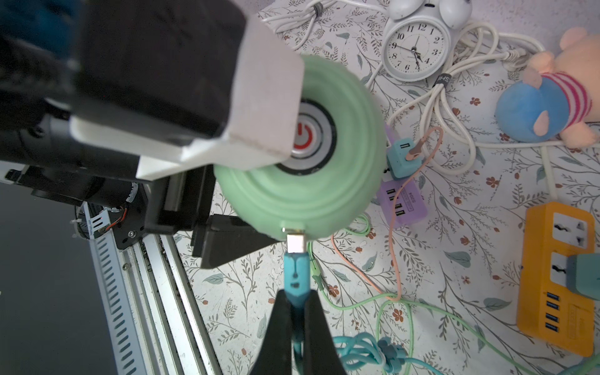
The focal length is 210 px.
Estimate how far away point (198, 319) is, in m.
0.32
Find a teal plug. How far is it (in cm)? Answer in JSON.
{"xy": [295, 275], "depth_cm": 8.2}
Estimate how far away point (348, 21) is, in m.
0.48
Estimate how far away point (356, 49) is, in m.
0.45
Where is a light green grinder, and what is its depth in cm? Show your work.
Location: (302, 201)
Edge pixels: (257, 230), (367, 89)
Apparent size = sqrt((367 - 257)^2 + (230 - 89)^2) = 179 px
True size: about 6.6 cm
Distance = focal length * true size / apparent size = 210 * 6.6 / 179 = 7.7 cm
